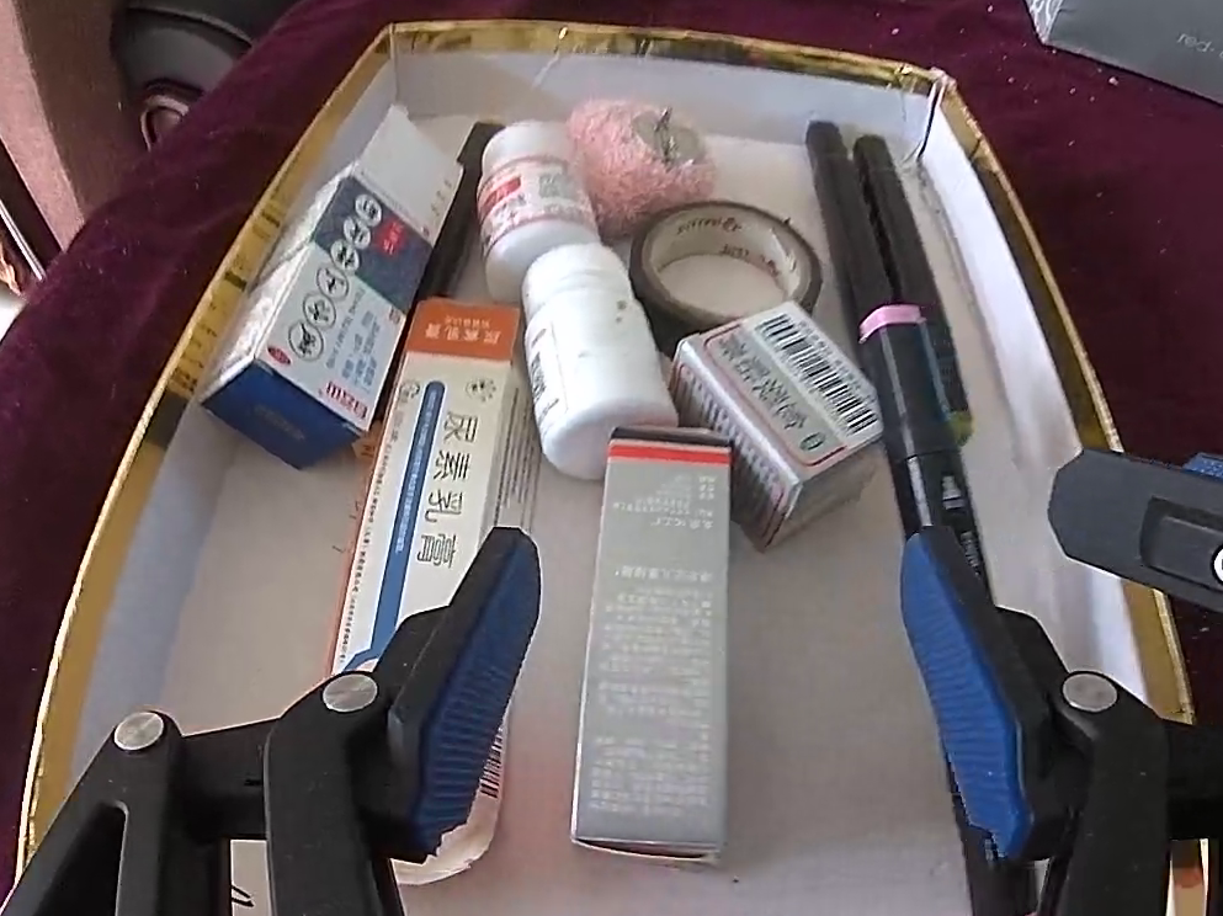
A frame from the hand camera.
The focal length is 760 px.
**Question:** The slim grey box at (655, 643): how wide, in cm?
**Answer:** 2.6 cm

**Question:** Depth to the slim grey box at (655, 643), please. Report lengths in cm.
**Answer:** 13.6 cm

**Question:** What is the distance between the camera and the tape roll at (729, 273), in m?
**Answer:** 0.235 m

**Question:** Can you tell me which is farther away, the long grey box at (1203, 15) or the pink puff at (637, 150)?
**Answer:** the long grey box

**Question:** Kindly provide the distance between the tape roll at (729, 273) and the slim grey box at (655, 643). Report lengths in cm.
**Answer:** 12.8 cm

